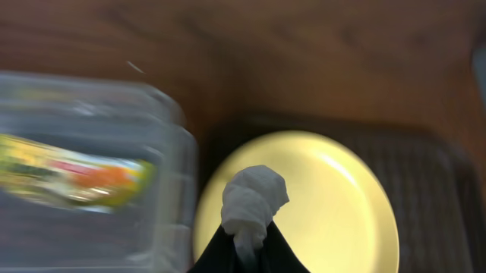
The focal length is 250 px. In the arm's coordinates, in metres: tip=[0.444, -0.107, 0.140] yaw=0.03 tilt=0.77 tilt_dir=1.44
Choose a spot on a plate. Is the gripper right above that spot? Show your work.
Plate: at (335, 221)
Where the gripper would land: (219, 217)
Error right in the picture ≈ 0.114 m
Error up in the picture ≈ -0.002 m
Picture right, in the arm's axes = (cos(yaw), sin(yaw)) = (cos(0.03), sin(0.03)) = (1.000, 0.030)
Picture up, in the arm's axes = (-sin(yaw), cos(yaw)) = (-0.030, 1.000)
Move = error right × picture right + error up × picture up = 0.114 × (1.000, 0.030) + (-0.002) × (-0.030, 1.000) = (0.114, 0.001) m
Goal = tip + move = (0.444, -0.107) + (0.114, 0.001) = (0.558, -0.106) m
Distance to move = √(0.114² + 0.001²) = 0.114 m
Lined up (within 0.02 m)? 0.114 ≥ 0.02, so no
